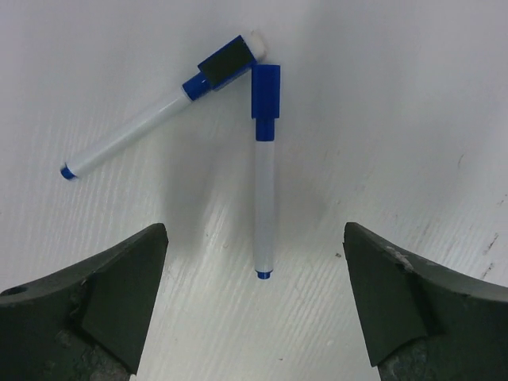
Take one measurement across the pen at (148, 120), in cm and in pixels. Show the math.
Actual size ~ 11.6 cm
Opposite edges: (67, 179), (261, 39)
Size in pixels = sqrt((261 - 67)**2 + (179 - 39)**2) = 239 px
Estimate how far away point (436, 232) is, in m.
0.16
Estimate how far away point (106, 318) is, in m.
0.09
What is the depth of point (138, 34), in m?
0.14
